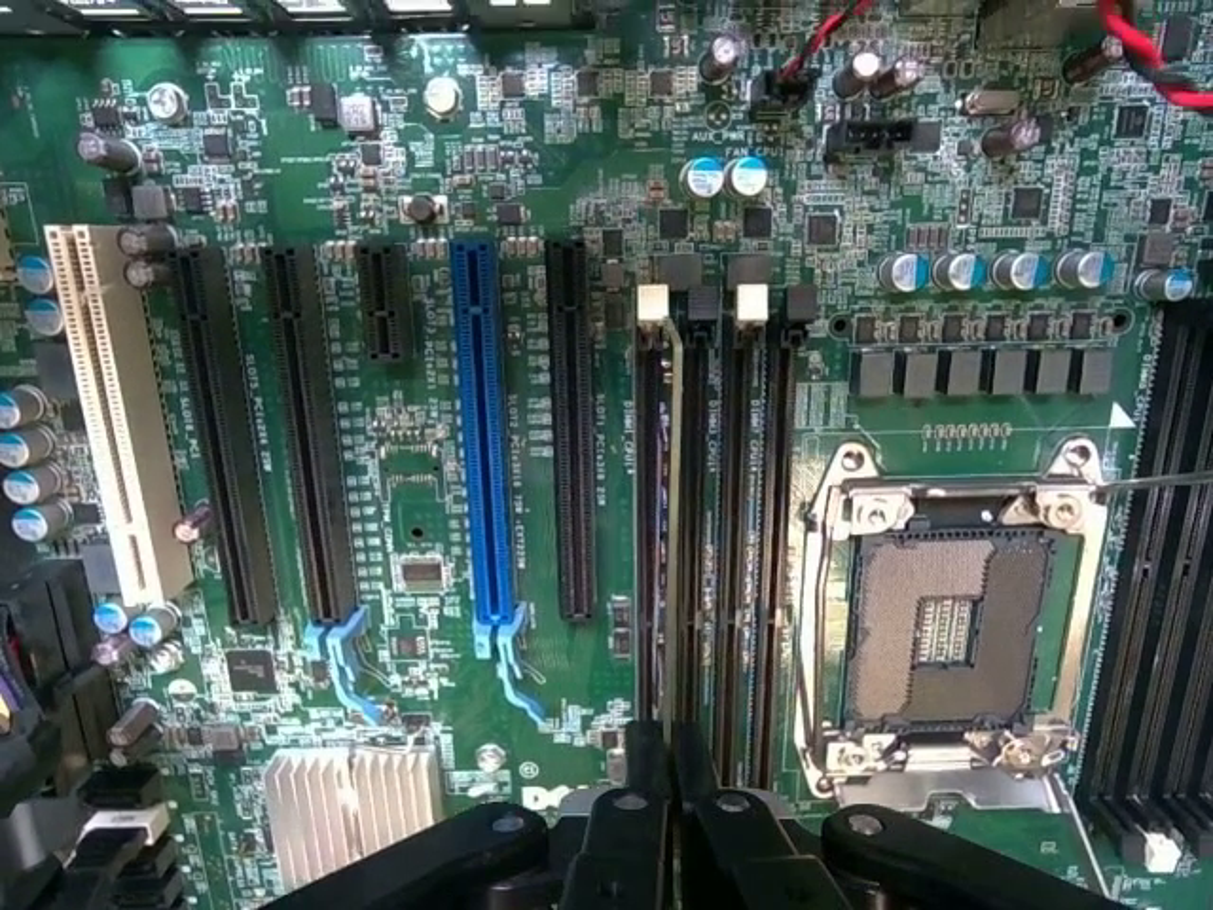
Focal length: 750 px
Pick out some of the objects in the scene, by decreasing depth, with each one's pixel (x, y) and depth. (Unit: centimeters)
silver metal heatsink: [328, 810]; 19.7 cm
green computer motherboard: [525, 397]; 17.7 cm

